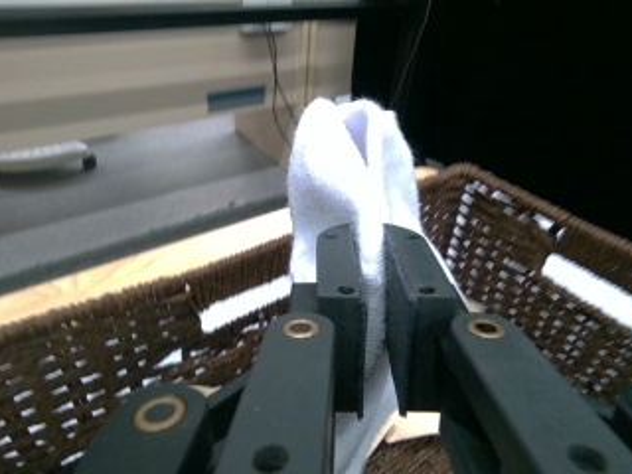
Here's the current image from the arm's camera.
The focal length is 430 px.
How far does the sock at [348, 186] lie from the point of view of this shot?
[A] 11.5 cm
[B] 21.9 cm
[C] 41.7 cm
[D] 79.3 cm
[A]

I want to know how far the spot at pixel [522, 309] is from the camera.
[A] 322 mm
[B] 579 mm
[A]

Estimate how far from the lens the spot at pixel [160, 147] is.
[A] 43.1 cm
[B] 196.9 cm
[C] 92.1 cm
[B]

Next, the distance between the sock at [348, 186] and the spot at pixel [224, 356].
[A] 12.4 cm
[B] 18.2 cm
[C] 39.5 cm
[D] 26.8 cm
[B]

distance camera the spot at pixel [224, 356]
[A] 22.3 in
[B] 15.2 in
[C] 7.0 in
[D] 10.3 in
[D]

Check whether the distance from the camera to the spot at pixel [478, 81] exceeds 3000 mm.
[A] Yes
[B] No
[B]

